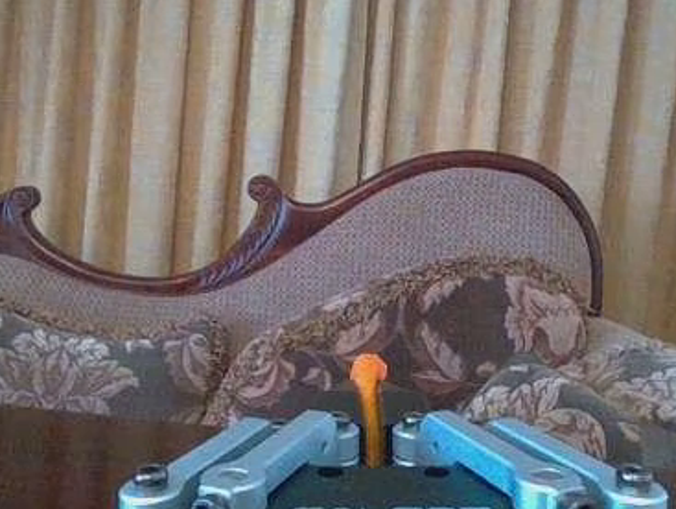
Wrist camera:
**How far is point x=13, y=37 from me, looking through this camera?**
In camera coordinates, point x=13, y=37 has a depth of 2.144 m.

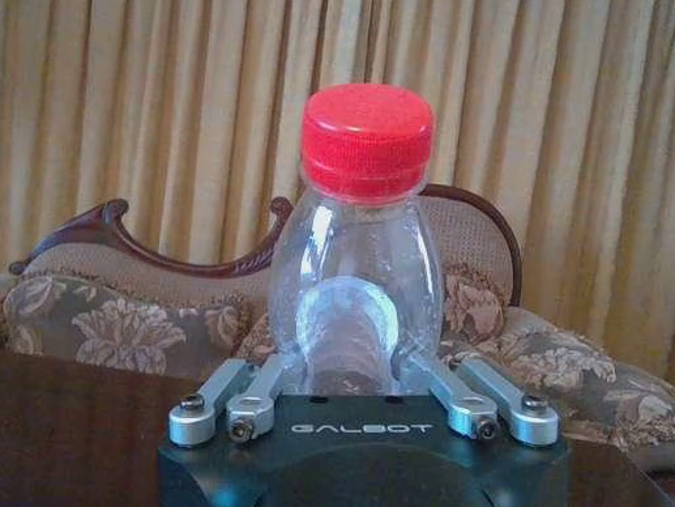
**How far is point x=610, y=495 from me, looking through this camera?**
In camera coordinates, point x=610, y=495 has a depth of 0.427 m.

